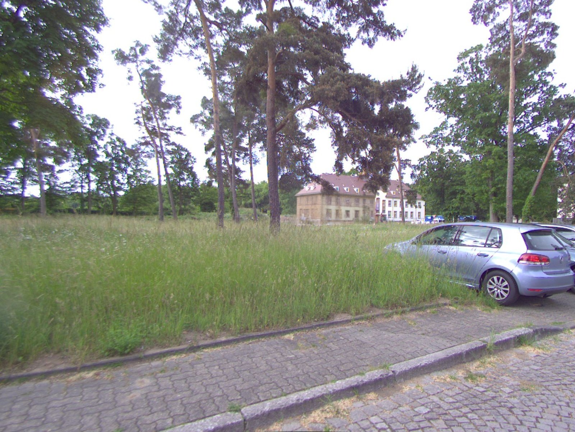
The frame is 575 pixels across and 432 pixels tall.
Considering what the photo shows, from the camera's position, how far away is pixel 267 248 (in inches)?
221

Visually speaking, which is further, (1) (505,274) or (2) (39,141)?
(2) (39,141)

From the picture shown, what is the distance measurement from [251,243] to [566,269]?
18.8 ft

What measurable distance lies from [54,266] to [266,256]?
282cm

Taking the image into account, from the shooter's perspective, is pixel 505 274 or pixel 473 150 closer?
pixel 505 274

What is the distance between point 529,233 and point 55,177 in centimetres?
9488

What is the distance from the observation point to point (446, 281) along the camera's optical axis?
608 centimetres

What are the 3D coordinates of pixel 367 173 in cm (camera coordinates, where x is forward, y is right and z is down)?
(1156, 265, -135)

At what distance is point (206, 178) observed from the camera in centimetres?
5465

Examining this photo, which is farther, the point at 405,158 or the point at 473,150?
the point at 405,158

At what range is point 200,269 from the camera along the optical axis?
504 centimetres

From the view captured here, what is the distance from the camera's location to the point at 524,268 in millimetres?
5957

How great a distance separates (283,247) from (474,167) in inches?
2170

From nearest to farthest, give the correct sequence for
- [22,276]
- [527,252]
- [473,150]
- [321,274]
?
1. [22,276]
2. [321,274]
3. [527,252]
4. [473,150]

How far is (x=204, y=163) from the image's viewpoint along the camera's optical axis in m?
54.7

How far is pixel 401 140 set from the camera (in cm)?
940

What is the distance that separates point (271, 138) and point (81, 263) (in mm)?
11074

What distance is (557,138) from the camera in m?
46.4

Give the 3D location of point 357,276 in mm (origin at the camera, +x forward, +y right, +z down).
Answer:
(5776, 1151, 961)

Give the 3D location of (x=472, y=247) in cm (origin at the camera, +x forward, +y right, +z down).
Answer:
(680, 366, 59)

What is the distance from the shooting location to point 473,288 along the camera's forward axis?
701cm

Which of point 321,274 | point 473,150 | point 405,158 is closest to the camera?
point 321,274

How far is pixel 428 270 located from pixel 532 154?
5602 centimetres
